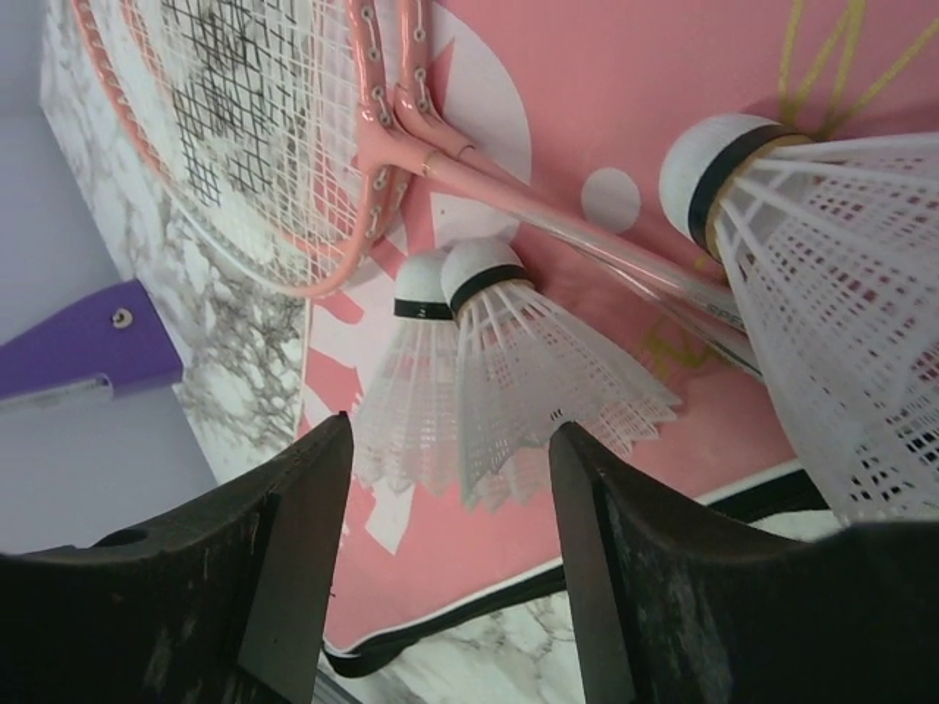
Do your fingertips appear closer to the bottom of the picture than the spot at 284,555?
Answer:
No.
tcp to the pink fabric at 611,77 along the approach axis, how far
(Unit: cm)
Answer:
5.8 cm.
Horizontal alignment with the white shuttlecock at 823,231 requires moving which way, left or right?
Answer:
Right.
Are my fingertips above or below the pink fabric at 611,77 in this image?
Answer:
Below.
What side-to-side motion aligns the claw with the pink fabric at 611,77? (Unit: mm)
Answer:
40 mm to the right.
